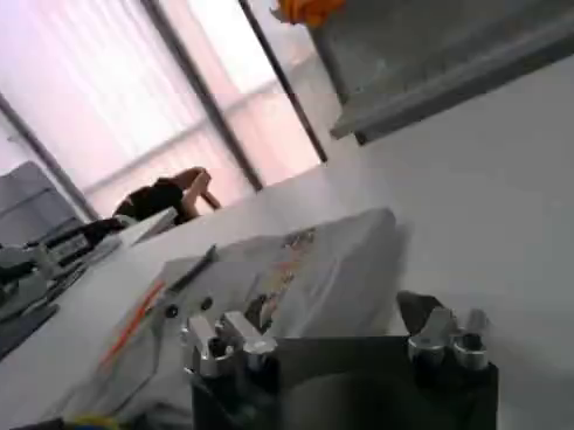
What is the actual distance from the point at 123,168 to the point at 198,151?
0.544m

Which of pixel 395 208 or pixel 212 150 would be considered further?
pixel 212 150

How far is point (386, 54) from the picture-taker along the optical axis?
136.2 cm

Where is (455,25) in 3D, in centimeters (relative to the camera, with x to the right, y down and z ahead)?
(56.1, -63.2, 124.8)

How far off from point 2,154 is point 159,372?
2843mm

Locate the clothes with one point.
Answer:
(296, 269)

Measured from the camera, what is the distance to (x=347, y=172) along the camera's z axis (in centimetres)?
54.0

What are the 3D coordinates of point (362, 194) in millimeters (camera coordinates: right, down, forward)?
(88, -23, 444)

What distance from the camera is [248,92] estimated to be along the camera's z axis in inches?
72.97

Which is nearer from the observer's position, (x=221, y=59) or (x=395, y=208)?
(x=395, y=208)

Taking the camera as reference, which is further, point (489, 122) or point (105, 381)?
point (489, 122)

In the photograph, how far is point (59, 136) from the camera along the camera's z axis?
7.900 ft

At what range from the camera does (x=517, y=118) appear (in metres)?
0.398

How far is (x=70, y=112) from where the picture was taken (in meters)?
2.288

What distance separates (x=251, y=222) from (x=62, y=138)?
2271 mm

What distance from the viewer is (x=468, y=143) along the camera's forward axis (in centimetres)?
41.0

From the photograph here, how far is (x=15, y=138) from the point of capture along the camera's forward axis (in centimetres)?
247.2

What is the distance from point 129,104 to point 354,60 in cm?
130.0
